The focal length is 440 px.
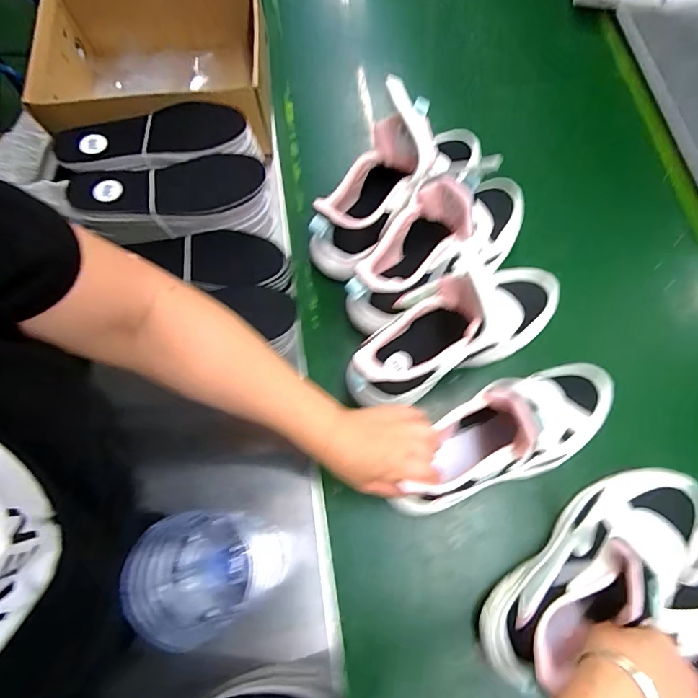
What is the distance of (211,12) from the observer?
659 mm

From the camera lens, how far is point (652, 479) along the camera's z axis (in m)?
0.419

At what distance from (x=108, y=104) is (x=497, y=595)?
2.258 ft

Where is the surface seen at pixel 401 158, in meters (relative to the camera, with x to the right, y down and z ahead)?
(0.064, -0.221, 0.517)

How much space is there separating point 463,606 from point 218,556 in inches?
10.03

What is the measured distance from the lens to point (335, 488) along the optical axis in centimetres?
48.7

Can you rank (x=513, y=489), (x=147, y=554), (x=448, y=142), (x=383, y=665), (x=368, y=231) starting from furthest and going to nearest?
1. (x=448, y=142)
2. (x=368, y=231)
3. (x=513, y=489)
4. (x=383, y=665)
5. (x=147, y=554)

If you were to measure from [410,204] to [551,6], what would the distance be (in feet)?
2.153

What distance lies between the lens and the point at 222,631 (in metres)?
0.408

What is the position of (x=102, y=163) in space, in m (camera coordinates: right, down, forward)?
(-0.270, -0.203, 0.524)

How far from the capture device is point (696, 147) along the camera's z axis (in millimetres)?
640

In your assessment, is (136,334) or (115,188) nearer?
(136,334)

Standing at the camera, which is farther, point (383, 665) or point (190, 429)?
point (190, 429)

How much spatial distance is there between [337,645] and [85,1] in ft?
2.869

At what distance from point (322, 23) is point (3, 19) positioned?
93.6 cm

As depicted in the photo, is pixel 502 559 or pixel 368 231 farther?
pixel 368 231

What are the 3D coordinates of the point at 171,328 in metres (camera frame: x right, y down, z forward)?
(-0.122, -0.013, 0.320)

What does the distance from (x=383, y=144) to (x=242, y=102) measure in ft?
0.572

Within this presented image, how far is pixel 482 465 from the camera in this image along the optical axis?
393 millimetres

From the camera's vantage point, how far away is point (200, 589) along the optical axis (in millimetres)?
425

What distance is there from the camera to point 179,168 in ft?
1.742

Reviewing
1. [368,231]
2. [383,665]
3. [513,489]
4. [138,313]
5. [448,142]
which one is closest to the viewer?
[138,313]

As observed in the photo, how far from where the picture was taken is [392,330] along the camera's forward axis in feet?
1.480
